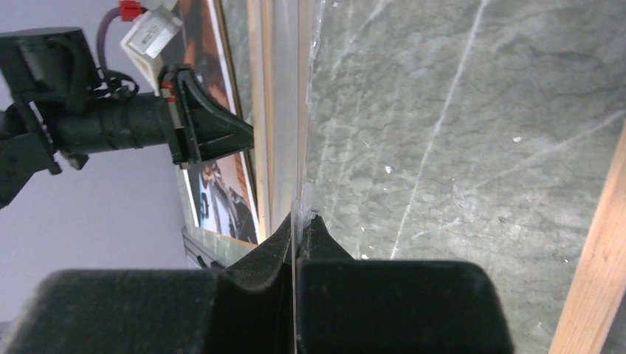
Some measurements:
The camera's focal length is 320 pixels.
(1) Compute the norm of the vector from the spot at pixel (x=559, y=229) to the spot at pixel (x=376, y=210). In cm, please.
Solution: approximately 13.4 centimetres
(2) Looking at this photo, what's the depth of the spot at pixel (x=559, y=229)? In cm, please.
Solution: approximately 17.8 centimetres
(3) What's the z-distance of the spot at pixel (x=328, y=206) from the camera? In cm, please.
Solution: approximately 33.2 centimetres
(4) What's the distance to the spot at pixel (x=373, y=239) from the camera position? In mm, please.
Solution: approximately 292 millimetres
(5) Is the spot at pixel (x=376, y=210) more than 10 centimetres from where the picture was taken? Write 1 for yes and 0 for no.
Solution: 1
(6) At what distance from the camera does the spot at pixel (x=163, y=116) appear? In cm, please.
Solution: approximately 31.2 centimetres
